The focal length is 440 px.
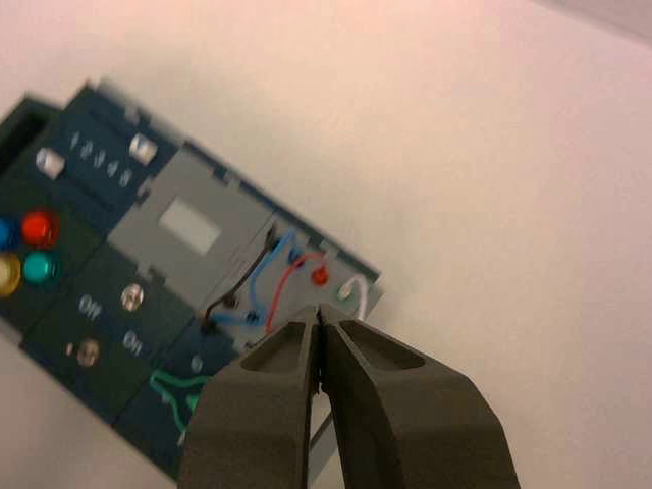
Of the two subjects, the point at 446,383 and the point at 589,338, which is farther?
the point at 589,338

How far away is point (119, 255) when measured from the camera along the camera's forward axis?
0.342m

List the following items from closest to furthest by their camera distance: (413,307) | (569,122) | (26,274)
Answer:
1. (26,274)
2. (413,307)
3. (569,122)

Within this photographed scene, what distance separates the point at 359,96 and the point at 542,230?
237 mm

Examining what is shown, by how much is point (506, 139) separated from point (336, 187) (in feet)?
0.622

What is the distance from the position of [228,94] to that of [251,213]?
18.9 cm

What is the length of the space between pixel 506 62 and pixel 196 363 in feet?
1.478

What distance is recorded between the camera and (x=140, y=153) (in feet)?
1.153

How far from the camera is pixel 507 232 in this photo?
1.487ft

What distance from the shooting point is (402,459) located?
0.229 feet

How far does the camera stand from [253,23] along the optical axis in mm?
489

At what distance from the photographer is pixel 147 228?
1.141 feet

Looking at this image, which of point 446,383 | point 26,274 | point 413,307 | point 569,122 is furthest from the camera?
point 569,122

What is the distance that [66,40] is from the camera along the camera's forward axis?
0.475 meters

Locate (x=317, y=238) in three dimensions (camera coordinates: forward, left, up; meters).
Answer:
(0.352, 0.008, 0.005)

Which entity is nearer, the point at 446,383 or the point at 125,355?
the point at 446,383

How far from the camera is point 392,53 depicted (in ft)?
1.604

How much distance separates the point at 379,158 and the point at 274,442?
1.371ft

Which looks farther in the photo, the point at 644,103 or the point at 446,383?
the point at 644,103

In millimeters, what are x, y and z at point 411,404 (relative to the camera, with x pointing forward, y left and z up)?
(75, -14, -27)

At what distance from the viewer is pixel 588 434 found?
0.418 metres

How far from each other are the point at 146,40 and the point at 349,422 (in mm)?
511

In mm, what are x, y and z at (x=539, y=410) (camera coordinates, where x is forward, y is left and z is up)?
(420, -199, -155)
